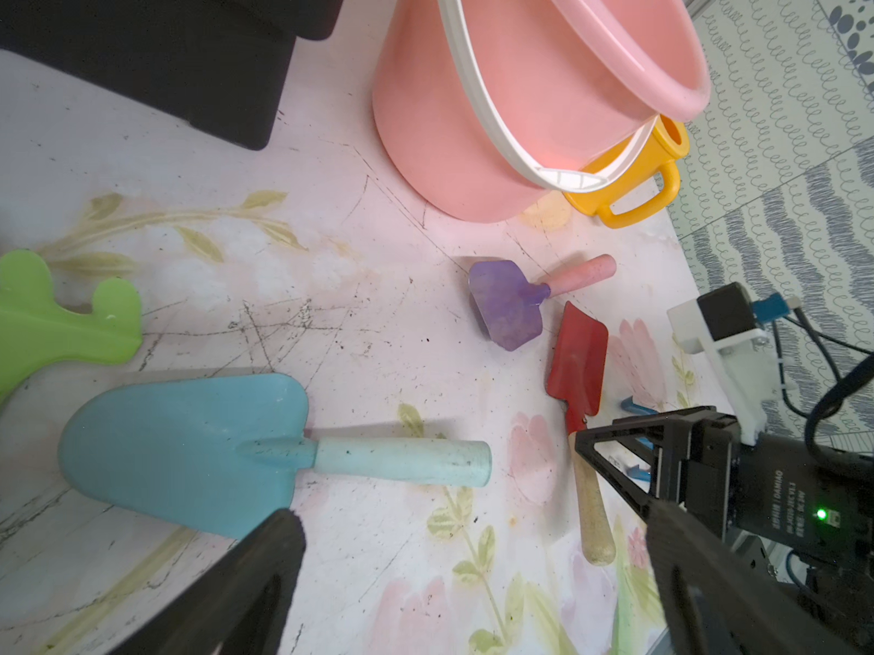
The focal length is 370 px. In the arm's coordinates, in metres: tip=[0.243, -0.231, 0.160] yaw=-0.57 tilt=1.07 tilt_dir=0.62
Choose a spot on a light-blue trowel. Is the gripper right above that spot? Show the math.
Light-blue trowel: at (185, 448)
Going straight down, the gripper lands at: (330, 526)
Gap right in the picture ≈ -0.073 m
Gap up in the picture ≈ 0.030 m
Picture right, in the arm's axes = (cos(yaw), sin(yaw)) = (cos(-0.57), sin(-0.57)) = (0.842, -0.540)
Picture up, in the arm's axes = (-sin(yaw), cos(yaw)) = (0.540, 0.842)
Move = gap right * picture right + gap up * picture up = -0.073 * (0.842, -0.540) + 0.030 * (0.540, 0.842) = (-0.045, 0.065) m
New position = tip + move = (0.243, -0.231) + (-0.045, 0.065) = (0.198, -0.166) m
Length of the move = sqrt((-0.045)^2 + 0.065^2) = 0.079 m
Lined up (within 0.02 m)? 0.079 >= 0.02, so no
